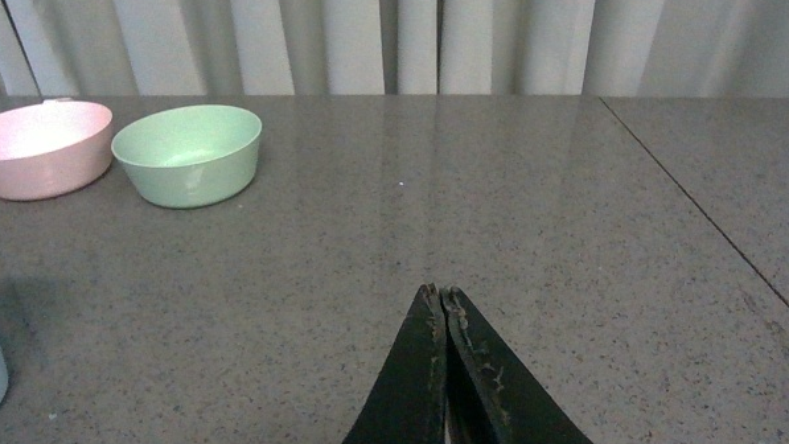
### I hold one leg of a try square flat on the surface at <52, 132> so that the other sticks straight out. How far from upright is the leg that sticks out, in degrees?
56

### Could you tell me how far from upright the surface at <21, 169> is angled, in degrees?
13

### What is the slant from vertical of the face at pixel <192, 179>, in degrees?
14

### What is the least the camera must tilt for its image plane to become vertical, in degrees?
35

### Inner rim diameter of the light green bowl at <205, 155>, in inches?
4.5

